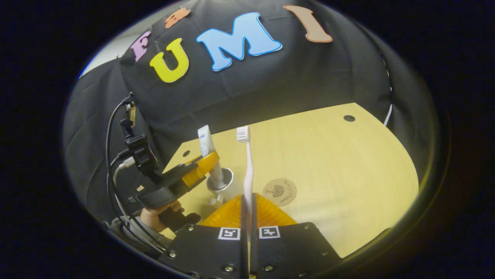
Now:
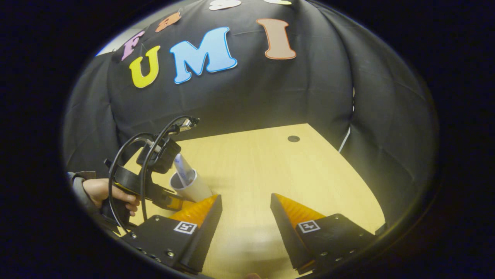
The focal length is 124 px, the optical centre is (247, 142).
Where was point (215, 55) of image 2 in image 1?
[254, 38]
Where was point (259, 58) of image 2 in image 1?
[301, 41]
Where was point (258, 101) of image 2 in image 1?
[310, 82]
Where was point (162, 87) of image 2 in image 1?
[198, 78]
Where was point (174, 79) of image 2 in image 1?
[212, 67]
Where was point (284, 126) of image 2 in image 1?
[335, 105]
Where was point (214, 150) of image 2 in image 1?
[274, 135]
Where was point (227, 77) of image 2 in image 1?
[274, 60]
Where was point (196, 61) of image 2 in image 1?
[234, 46]
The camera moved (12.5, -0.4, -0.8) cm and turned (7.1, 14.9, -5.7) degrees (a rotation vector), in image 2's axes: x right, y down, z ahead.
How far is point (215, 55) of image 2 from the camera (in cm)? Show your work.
Match in image 1: (254, 38)
Lens distortion: too large to triangulate
Depth ≈ 41.7 cm
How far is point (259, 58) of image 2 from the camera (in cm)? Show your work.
Match in image 1: (301, 41)
Lens distortion: too large to triangulate
Depth ≈ 41.9 cm
